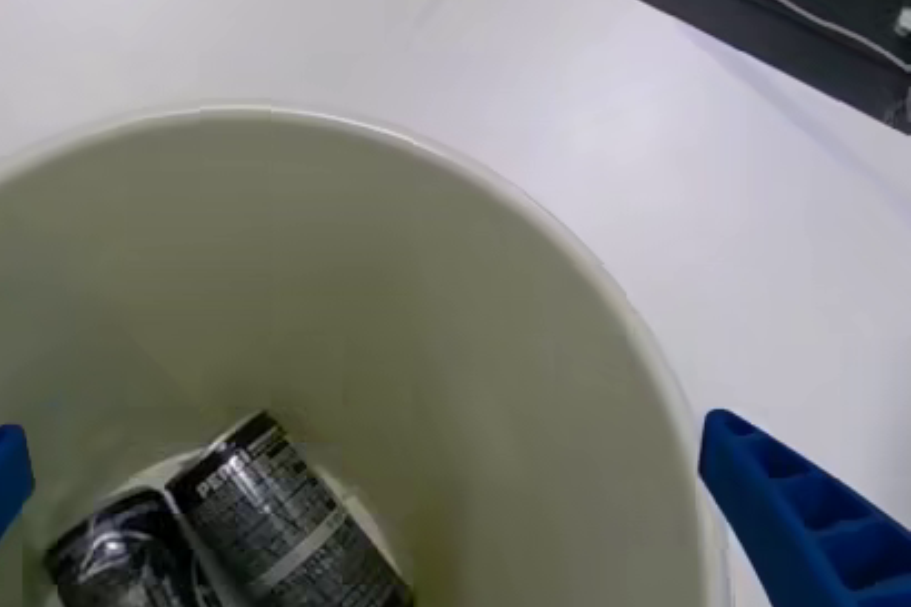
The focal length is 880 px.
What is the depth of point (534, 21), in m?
0.604
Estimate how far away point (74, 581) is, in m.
0.304
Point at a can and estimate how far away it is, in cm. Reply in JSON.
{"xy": [305, 565], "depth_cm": 30.8}
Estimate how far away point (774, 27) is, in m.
1.897
